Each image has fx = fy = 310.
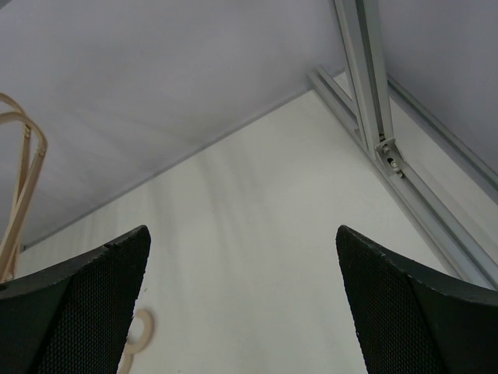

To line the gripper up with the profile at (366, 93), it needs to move 6 inches to the right.
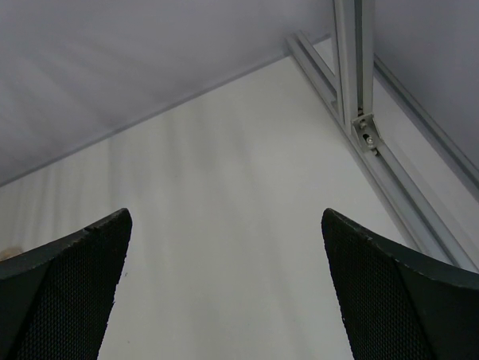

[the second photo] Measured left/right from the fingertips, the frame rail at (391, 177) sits 9 inches to the right.
